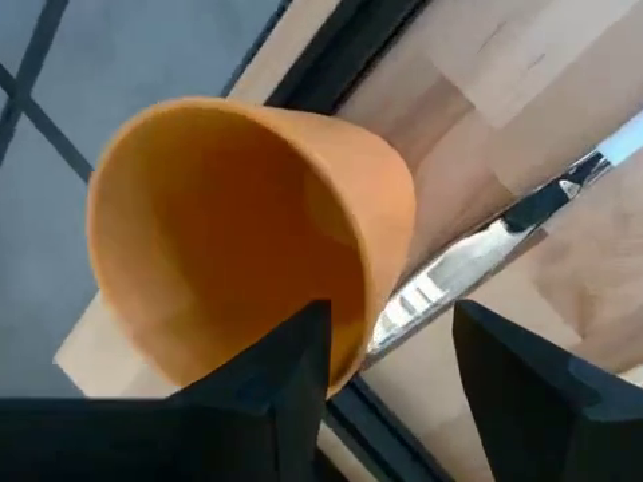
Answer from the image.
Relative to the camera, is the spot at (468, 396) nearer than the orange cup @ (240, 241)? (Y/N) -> Y
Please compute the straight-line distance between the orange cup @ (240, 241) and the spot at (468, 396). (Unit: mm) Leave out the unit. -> 94
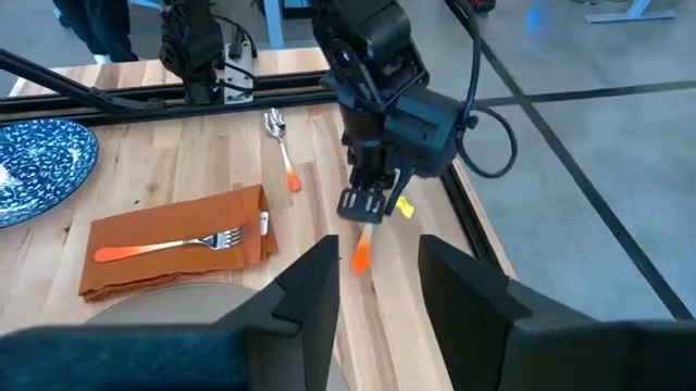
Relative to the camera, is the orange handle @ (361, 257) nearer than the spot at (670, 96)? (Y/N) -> Y
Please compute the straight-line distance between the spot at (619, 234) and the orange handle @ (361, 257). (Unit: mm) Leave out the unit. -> 1621
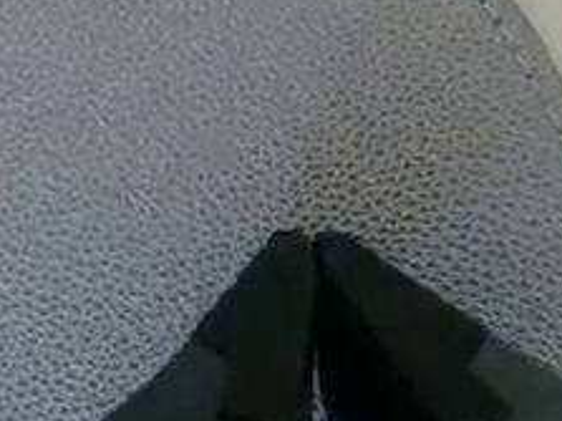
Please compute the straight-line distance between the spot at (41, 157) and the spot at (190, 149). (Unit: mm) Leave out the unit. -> 22
